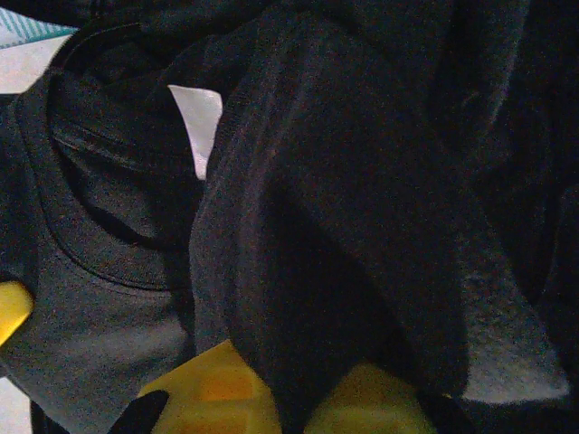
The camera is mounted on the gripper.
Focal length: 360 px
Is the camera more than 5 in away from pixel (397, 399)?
Nope.
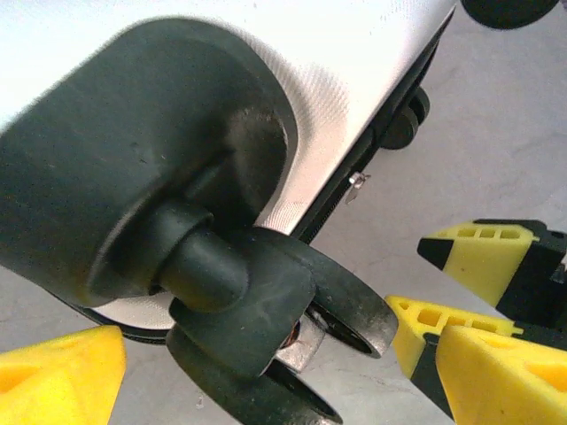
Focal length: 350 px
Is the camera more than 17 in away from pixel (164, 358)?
Nope.
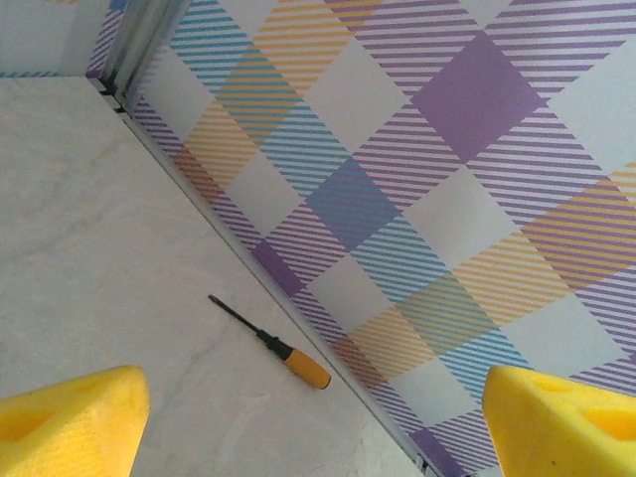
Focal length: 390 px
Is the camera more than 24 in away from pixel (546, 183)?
Nope.
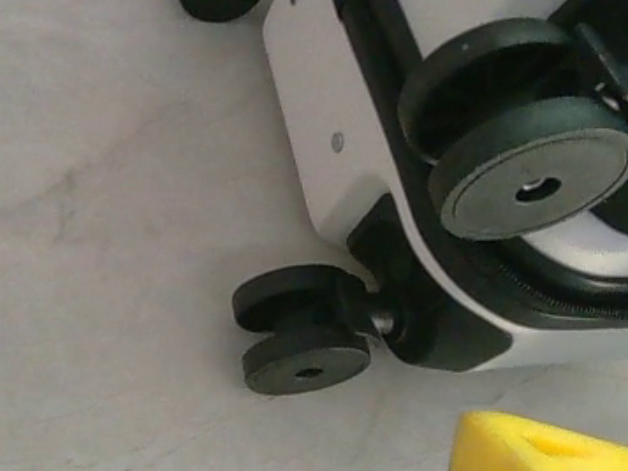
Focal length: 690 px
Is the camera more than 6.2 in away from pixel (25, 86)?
Yep.
